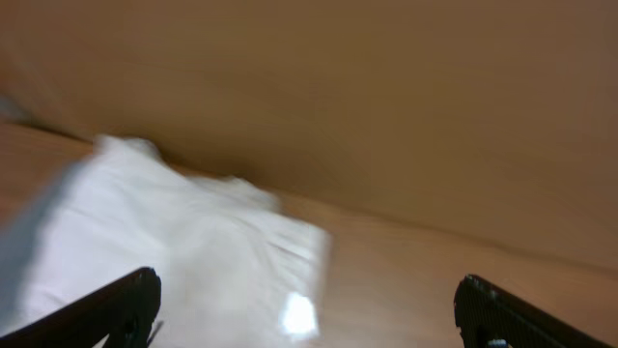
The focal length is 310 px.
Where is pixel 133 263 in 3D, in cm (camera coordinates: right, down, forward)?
(-18.8, 9.5, 33.3)

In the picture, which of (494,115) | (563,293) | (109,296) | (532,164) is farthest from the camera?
(563,293)

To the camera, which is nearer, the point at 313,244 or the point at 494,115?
the point at 494,115

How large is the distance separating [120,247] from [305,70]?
0.874 feet

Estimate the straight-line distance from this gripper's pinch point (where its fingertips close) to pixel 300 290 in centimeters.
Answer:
29.3

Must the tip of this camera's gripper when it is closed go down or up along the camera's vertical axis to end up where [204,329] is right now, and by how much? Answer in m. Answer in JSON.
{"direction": "down", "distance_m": 0.126}

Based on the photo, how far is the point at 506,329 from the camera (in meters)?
0.072

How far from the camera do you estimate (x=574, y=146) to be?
0.957 ft

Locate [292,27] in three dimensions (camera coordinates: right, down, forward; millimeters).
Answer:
(-13, -111, 235)

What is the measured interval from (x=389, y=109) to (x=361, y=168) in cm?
10.4

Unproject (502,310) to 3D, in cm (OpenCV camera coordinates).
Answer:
(4.5, 3.2, 7.3)

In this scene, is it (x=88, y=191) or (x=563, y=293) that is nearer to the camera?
(x=88, y=191)

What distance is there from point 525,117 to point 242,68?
252 millimetres

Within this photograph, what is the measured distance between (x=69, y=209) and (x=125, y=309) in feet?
1.031

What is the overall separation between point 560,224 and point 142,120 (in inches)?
21.80

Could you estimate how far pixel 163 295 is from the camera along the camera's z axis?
13.14 inches

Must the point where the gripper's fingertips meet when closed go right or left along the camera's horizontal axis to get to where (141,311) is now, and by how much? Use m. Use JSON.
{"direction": "left", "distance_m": 0.045}

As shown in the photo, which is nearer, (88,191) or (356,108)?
(356,108)

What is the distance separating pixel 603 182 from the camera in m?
0.328

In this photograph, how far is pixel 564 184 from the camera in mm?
341

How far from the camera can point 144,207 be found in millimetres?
341

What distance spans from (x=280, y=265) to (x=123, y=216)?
0.588ft

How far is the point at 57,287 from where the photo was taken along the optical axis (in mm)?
303

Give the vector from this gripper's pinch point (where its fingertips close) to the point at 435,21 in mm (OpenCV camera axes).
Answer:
(87, -139, 119)

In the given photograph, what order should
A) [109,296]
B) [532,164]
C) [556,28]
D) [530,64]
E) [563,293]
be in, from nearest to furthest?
[109,296] < [556,28] < [530,64] < [532,164] < [563,293]

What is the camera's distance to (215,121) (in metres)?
0.351

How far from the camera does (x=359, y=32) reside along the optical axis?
230mm
